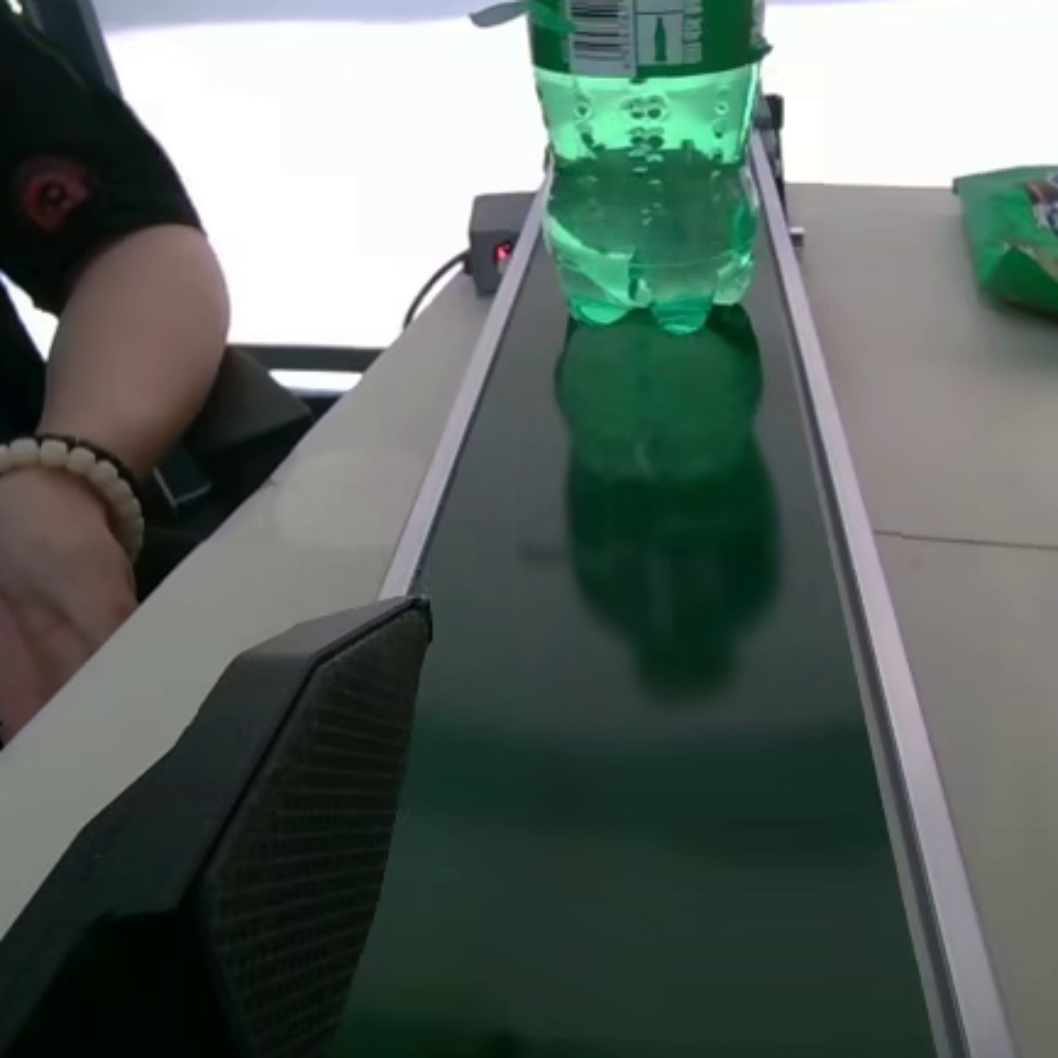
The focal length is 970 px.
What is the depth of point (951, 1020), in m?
0.116
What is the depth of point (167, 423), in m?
0.497
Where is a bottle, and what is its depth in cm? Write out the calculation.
Position in the image: (648, 76)
Edges: (550, 139), (746, 139)
Apparent size = 746 - 550 = 196 px
Real size ≈ 5.3 cm
Distance = focal length × real size / apparent size = 970 × 5.3 / 196 = 26.2 cm
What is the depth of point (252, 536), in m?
0.336
